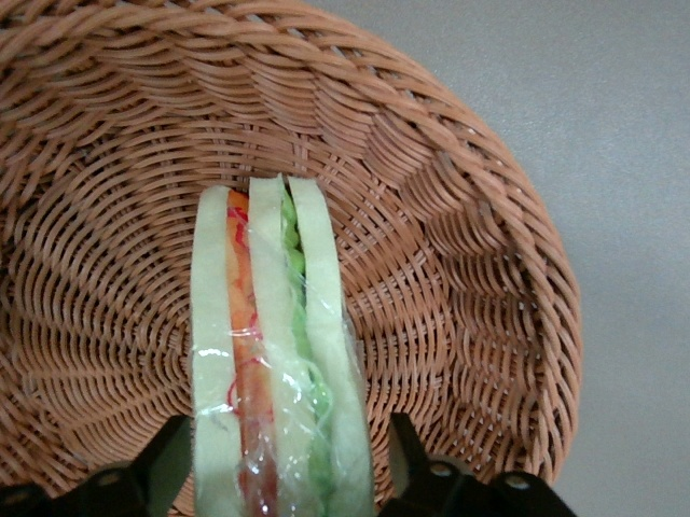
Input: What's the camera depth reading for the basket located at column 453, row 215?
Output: The depth is 15.7 centimeters.
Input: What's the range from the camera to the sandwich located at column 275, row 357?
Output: Approximately 12.4 centimeters.
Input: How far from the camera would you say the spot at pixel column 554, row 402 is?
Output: 15.4 centimeters, roughly.
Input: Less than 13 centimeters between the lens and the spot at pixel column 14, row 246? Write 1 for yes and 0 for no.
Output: 0
